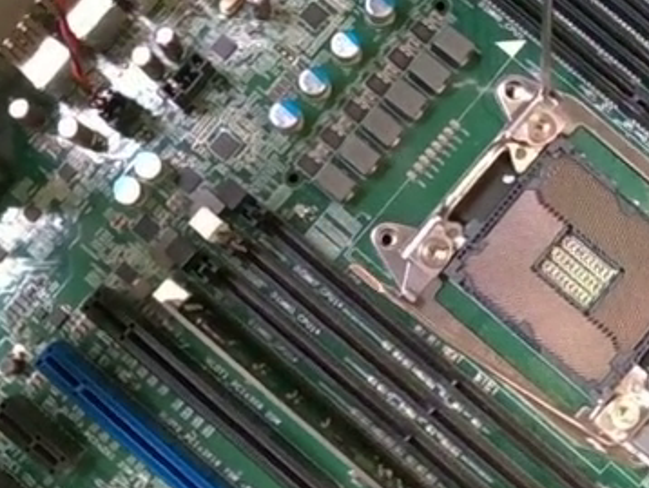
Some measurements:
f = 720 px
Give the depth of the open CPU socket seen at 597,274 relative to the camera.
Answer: 20.2 centimeters
